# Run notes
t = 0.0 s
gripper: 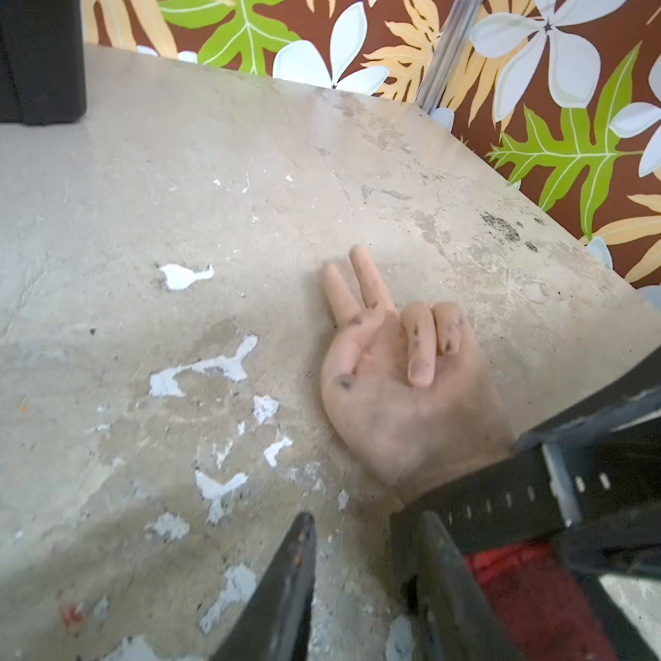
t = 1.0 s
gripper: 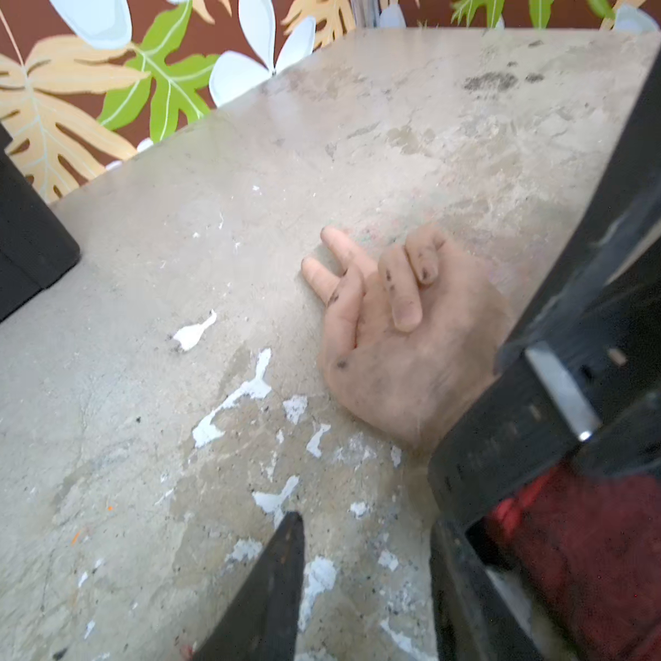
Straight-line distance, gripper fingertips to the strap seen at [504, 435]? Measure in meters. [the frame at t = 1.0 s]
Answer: 0.042
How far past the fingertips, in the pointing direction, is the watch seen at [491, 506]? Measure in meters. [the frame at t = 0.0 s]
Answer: 0.012
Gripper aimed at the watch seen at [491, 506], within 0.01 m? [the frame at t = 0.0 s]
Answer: No.
